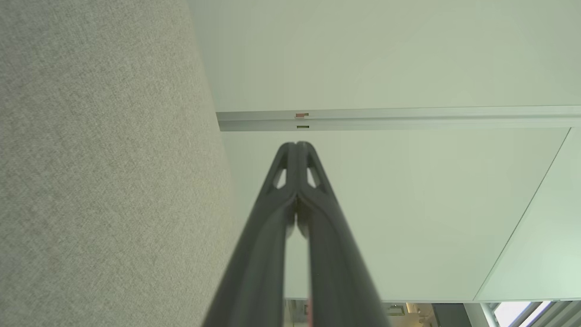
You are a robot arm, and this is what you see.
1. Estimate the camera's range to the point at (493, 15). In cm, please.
58.1
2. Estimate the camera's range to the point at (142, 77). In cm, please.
23.8
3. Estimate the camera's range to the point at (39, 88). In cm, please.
14.6
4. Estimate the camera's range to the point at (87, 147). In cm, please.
18.1
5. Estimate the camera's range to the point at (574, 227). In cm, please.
100.3
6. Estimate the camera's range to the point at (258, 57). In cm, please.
67.3
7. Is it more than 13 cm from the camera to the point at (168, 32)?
yep
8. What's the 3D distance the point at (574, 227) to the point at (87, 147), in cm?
142.0
